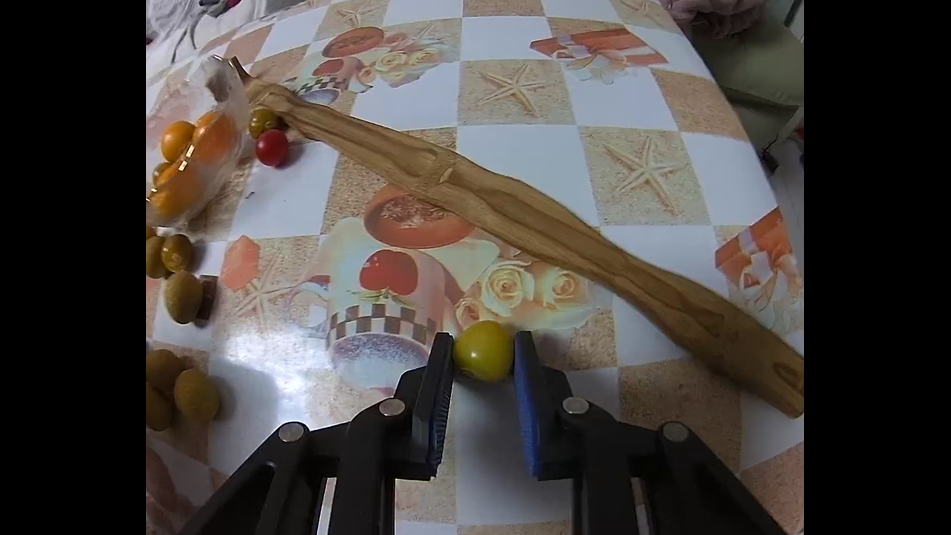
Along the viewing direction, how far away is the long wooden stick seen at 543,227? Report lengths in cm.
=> Looks like 13.5 centimeters.
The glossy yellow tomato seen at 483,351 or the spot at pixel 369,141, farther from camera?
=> It's the spot at pixel 369,141.
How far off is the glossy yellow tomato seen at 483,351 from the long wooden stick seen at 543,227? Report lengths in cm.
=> It's about 5.7 centimeters.
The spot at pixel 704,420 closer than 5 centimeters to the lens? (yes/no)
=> no
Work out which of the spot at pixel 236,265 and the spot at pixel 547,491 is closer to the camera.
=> the spot at pixel 547,491
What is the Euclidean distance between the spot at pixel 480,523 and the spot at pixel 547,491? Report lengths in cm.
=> Around 3.0 centimeters.
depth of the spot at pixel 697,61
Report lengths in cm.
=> The camera is 18.5 centimeters from the spot at pixel 697,61.
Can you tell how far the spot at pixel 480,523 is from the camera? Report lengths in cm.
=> That's 10.4 centimeters.
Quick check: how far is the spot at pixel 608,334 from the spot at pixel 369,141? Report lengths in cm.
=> ~14.7 centimeters
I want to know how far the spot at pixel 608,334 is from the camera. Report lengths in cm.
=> That's 12.8 centimeters.
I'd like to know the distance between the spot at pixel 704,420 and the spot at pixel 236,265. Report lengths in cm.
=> Roughly 24.2 centimeters.
